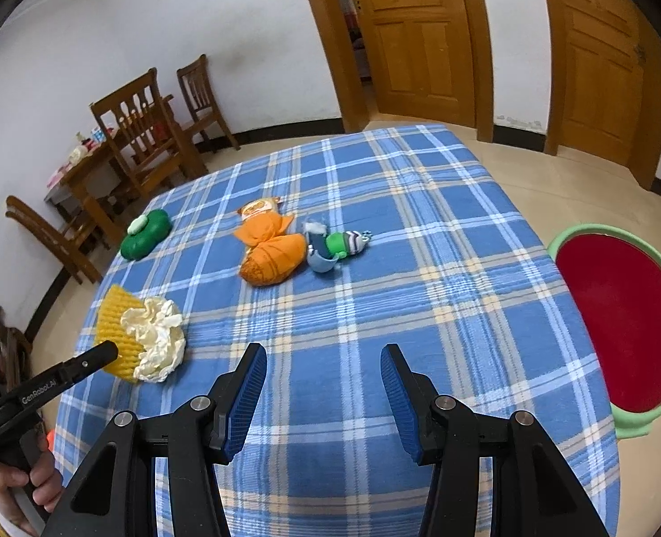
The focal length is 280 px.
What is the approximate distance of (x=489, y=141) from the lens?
4.385 feet

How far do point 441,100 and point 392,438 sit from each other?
6.414ft

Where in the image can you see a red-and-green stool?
[622, 317]

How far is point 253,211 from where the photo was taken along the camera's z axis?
10.86 inches

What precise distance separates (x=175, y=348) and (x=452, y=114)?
1.960 meters

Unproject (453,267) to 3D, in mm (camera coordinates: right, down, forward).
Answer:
(95, -2, 197)

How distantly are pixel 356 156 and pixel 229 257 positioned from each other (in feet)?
0.688

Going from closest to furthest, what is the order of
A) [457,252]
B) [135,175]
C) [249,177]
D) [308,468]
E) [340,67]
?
[308,468]
[457,252]
[249,177]
[135,175]
[340,67]

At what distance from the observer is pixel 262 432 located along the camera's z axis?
150 mm

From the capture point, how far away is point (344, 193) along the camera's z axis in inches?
11.56

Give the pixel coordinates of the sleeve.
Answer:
[116,326]

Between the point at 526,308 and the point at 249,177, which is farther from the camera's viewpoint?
the point at 249,177

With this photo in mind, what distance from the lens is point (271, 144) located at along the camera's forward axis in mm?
1945

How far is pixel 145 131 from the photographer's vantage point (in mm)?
1019

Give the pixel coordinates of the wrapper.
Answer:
[261, 210]

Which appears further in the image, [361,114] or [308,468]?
[361,114]

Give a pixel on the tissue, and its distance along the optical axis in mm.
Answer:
[158, 339], 189 mm

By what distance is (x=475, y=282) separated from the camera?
0.183 meters

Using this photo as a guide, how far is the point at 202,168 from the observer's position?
1.656m

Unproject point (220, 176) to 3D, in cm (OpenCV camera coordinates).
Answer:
(-18.5, -15.7, 42.2)

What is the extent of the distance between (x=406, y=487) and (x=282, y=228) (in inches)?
8.51
